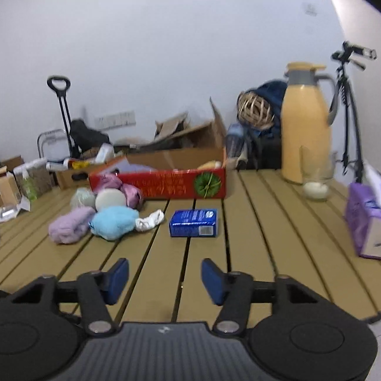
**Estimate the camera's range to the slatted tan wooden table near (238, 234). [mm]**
328 mm, roughly.

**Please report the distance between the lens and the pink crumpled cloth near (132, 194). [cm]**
Roughly 44.1 cm from the viewpoint.

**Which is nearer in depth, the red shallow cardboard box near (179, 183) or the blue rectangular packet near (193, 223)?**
The blue rectangular packet.

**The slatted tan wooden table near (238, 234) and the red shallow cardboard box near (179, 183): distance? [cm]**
Approximately 18.6 cm.

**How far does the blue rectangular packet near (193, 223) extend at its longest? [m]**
close to 0.076 m

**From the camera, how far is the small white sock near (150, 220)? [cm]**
38.5 cm.

